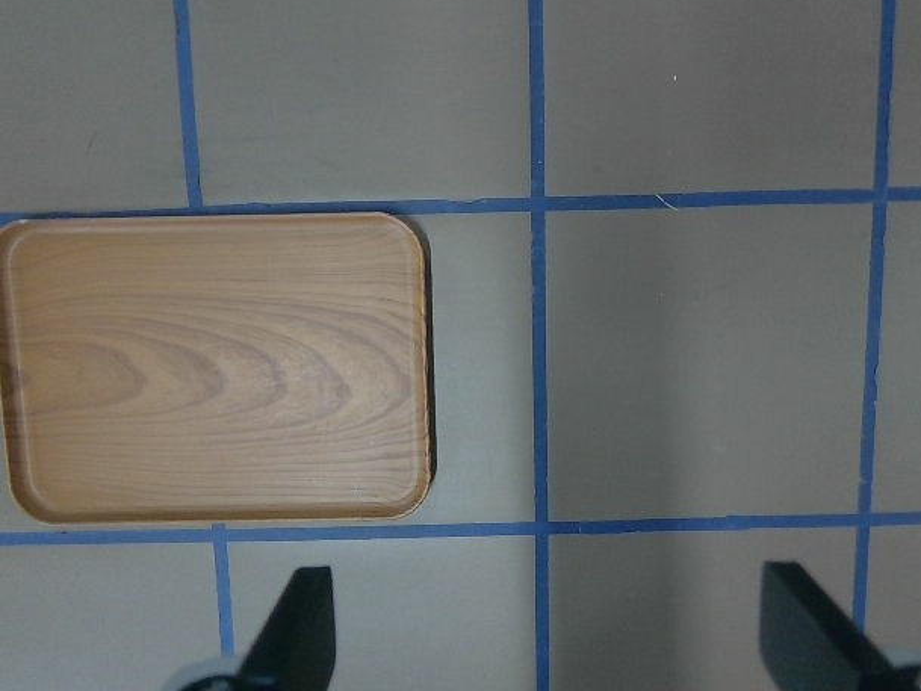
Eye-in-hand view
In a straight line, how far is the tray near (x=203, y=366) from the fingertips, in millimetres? 415 millimetres
